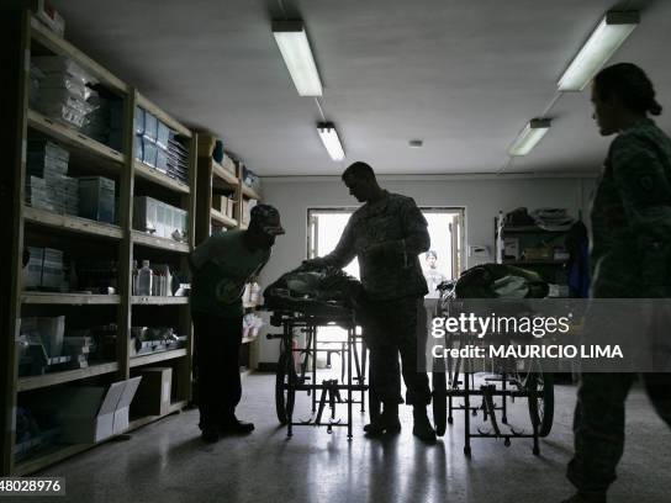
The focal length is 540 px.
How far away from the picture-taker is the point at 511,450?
320 cm

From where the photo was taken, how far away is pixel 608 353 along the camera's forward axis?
1.89 m

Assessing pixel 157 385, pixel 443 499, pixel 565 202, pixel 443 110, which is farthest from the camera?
pixel 565 202

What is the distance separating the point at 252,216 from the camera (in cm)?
353

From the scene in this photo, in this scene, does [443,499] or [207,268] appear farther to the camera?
[207,268]

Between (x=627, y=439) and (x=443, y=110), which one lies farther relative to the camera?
(x=443, y=110)

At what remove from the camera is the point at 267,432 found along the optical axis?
3699mm

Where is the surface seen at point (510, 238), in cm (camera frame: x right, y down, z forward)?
(246, -18, 753)

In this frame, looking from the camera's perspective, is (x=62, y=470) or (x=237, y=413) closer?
(x=62, y=470)

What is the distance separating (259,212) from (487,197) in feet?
17.0

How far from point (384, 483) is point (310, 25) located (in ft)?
8.99

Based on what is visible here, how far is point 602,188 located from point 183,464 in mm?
2484

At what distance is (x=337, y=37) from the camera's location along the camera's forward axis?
3.62m

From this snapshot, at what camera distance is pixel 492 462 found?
292 cm

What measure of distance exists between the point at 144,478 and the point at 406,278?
1831mm

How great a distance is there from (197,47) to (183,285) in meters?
2.03

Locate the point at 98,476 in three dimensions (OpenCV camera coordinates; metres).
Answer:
(-1.21, 1.14, 2.77)

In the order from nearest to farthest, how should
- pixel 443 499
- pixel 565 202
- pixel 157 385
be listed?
pixel 443 499, pixel 157 385, pixel 565 202

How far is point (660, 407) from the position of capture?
1.73 m

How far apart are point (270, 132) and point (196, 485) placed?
4.06m

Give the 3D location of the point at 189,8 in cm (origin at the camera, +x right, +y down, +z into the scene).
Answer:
(-88, -147, 328)

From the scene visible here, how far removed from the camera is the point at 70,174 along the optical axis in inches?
162

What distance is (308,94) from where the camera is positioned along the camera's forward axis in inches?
178
